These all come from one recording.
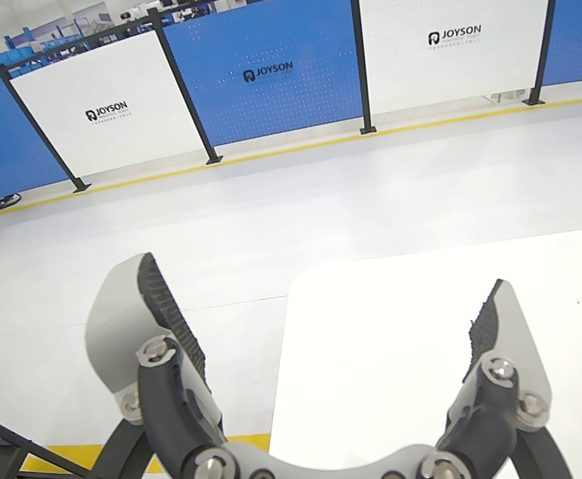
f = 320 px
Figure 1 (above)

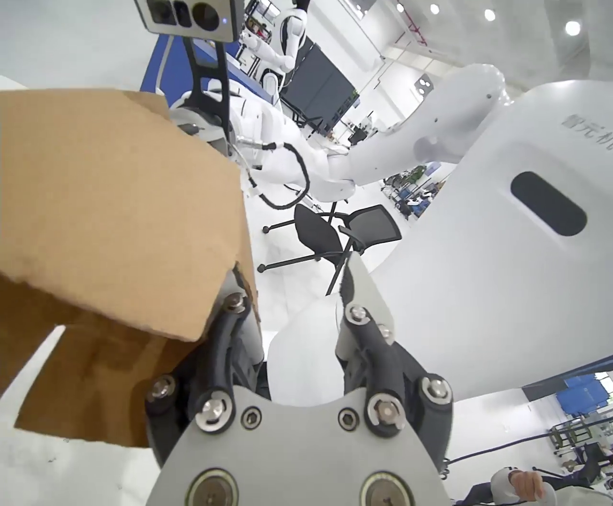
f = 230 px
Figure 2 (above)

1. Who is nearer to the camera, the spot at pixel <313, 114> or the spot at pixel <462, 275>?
Going with the spot at pixel <462, 275>.
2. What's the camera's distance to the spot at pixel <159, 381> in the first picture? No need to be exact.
The camera is 8 cm from the spot at pixel <159, 381> in the first picture.
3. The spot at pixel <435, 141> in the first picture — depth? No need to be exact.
232 cm, roughly.
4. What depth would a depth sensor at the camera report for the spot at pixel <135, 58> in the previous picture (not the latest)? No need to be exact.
Roughly 260 cm.
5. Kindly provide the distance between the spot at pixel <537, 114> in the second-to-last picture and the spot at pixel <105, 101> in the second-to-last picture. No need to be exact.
Around 353 cm, point to point.
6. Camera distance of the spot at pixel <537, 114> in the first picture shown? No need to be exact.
I'd estimate 231 cm.
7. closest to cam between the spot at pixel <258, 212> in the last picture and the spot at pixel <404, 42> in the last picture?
The spot at pixel <258, 212> in the last picture is closest.
